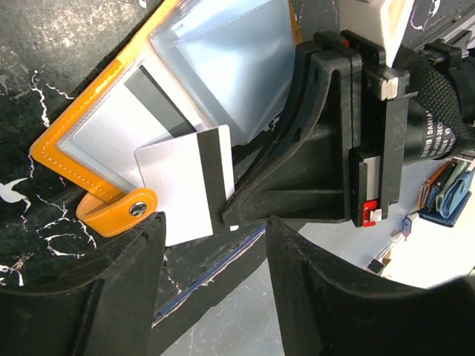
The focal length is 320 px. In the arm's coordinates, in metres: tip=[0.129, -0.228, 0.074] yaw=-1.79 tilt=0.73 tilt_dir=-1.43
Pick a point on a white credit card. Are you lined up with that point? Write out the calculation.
White credit card: at (184, 163)
Spot straight below the gripper: (155, 170)
Offset right in the picture ≈ 0.016 m
Offset up in the picture ≈ 0.001 m
Picture right, in the arm's axes = (cos(yaw), sin(yaw)) = (cos(-1.79), sin(-1.79)) = (-0.217, -0.976)
Picture up, in the arm's axes = (-sin(yaw), cos(yaw)) = (0.976, -0.217)
Move = offset right · picture right + offset up · picture up = 0.016 · (-0.217, -0.976) + 0.001 · (0.976, -0.217) = (-0.002, -0.016) m
New position = tip + move = (0.129, -0.228) + (-0.002, -0.016) = (0.127, -0.244) m
Distance to move = √((-0.002)² + (-0.016)²) = 0.016 m
Lined up (within 0.02 m)? 0.016 < 0.02, so yes
